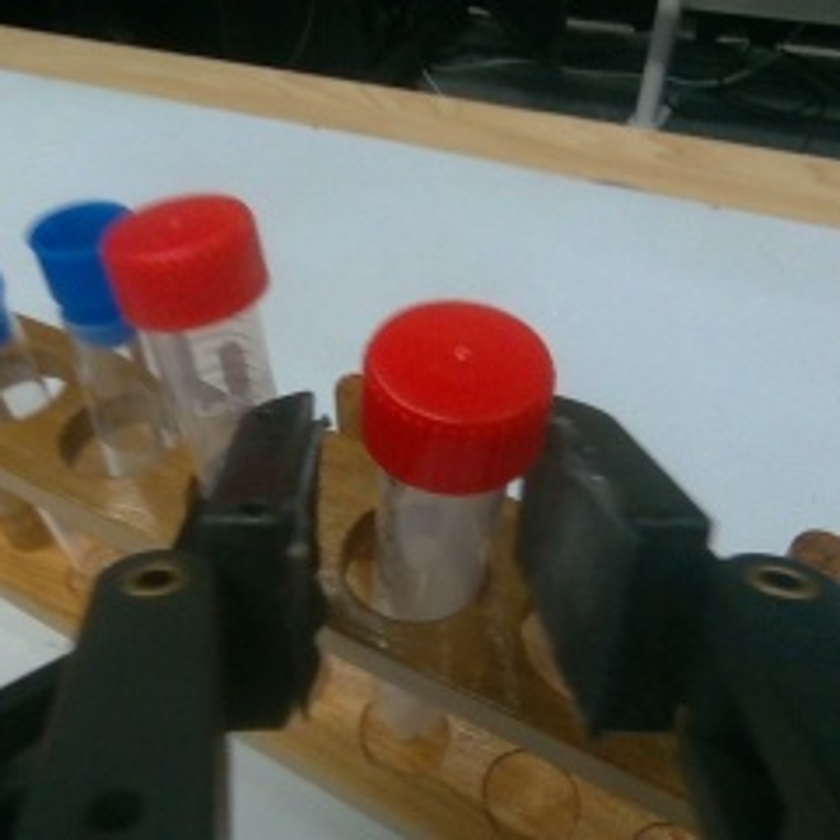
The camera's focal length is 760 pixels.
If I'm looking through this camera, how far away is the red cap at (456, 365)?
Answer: It's about 3.0in away.
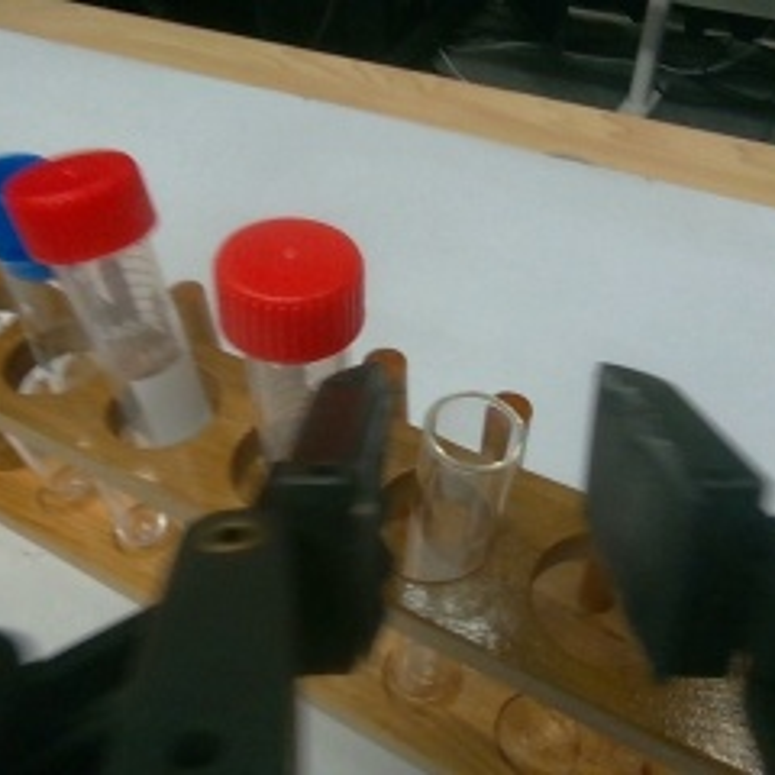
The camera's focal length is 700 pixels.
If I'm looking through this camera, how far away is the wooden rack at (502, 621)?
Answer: It's about 4.4in away.
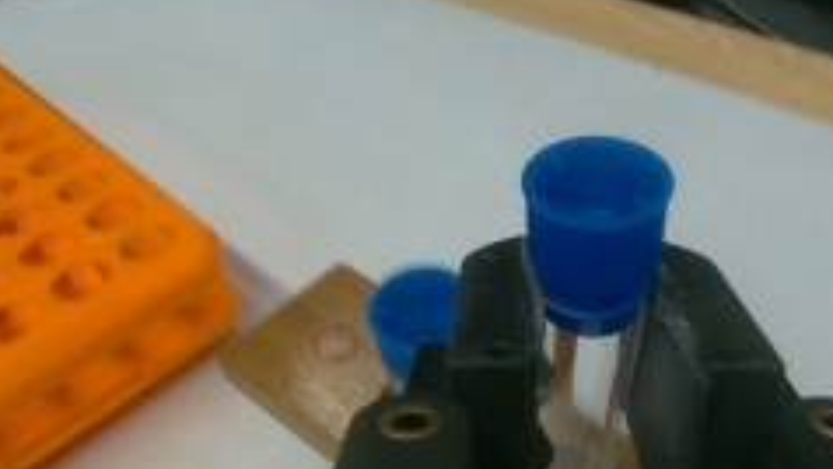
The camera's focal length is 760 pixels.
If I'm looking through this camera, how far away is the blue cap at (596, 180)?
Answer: It's about 2.7in away.
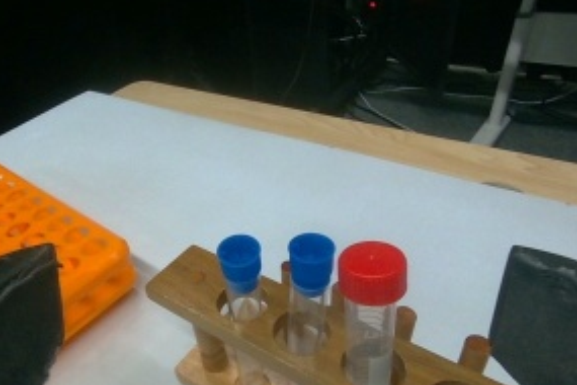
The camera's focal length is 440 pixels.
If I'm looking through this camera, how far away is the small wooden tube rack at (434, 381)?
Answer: It's about 6.0in away.
